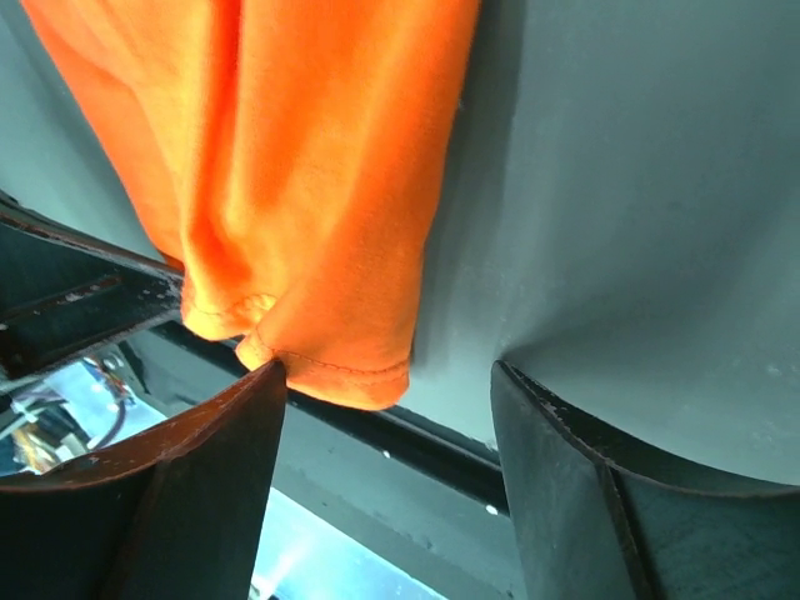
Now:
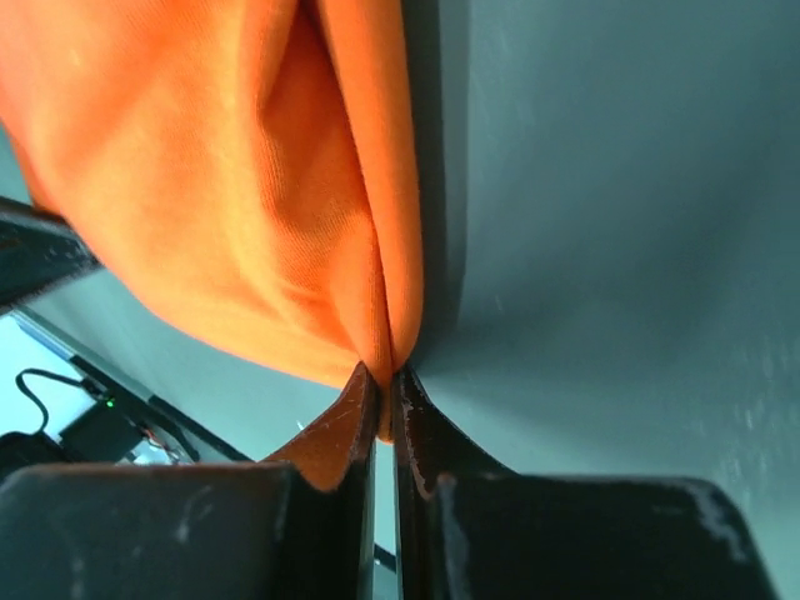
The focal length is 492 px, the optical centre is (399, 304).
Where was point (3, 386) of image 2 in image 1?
out of view
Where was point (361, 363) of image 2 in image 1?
moved
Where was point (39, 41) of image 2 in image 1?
out of view
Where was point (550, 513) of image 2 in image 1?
on the gripper
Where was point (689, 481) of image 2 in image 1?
on the gripper
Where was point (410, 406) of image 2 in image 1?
on the gripper
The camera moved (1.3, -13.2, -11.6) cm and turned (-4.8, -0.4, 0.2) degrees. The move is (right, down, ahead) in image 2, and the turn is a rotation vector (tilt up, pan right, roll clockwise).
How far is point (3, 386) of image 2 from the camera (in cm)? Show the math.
Same point in image 1: out of view, so can't triangulate
Estimated depth ~ 68.4 cm
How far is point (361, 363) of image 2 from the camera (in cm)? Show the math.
Same point in image 1: it moved, so can't triangulate
Estimated depth ~ 13.5 cm
